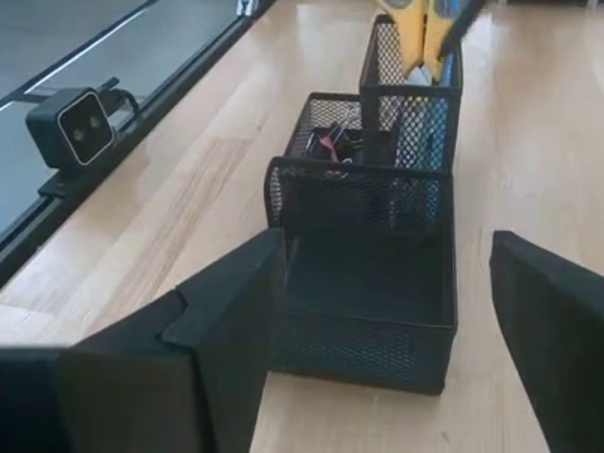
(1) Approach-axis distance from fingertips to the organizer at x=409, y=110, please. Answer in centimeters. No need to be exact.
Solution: Close to 17 centimeters.
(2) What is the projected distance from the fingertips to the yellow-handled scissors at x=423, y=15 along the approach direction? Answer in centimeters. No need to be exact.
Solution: Around 22 centimeters forward.
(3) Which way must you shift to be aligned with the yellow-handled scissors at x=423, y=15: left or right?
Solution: Going by the photo, right.
